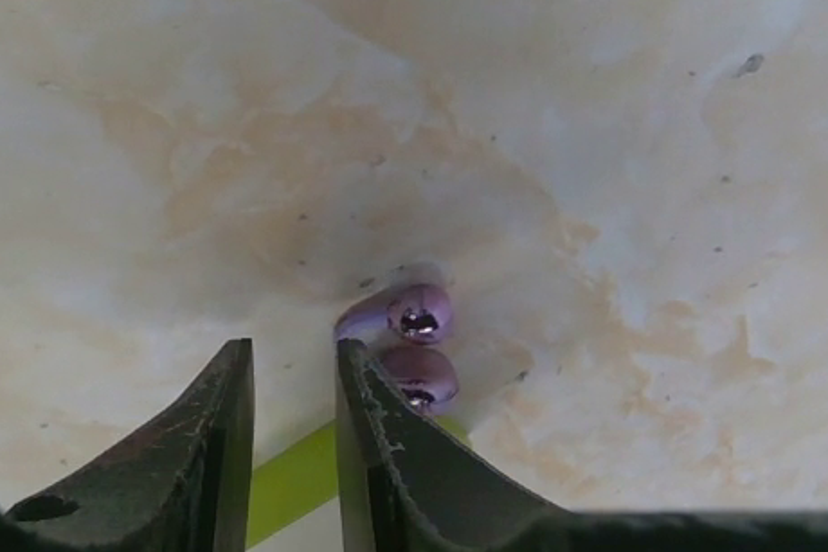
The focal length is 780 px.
[request] How far laterally do the gripper fingers have to travel to be aligned with the glossy pinkish-purple earbud at (418, 367)?
[reply] right 2.6 cm
[request] How far is it, along the gripper's heading, from the fingertips to the glossy pinkish-purple earbud at (418, 367)?
[reply] 0.9 cm
